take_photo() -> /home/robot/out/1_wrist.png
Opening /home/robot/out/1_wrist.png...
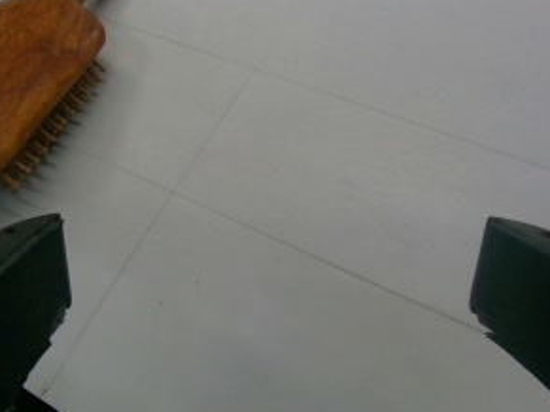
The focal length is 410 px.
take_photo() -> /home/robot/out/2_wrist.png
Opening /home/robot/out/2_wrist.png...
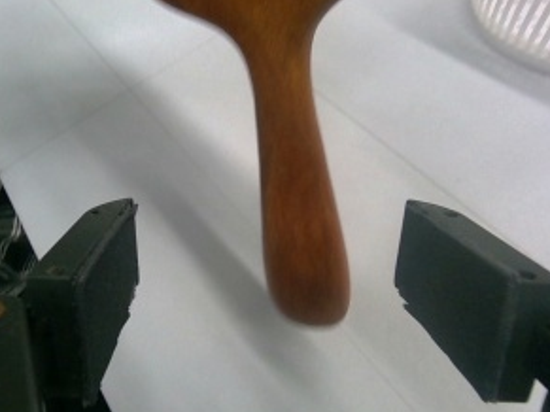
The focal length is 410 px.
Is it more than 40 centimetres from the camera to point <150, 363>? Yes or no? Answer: No
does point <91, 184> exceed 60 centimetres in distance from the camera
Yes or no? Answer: No
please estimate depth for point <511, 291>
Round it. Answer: Maybe 7 centimetres.
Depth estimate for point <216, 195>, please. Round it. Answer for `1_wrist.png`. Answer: It's about 21 centimetres away.
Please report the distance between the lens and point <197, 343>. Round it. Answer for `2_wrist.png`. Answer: Close to 20 centimetres.
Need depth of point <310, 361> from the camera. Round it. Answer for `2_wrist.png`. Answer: 19 centimetres or so.
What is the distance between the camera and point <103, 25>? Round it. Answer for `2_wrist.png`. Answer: Depth: 33 centimetres.
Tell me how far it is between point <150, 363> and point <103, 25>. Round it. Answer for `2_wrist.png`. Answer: The distance is about 28 centimetres.
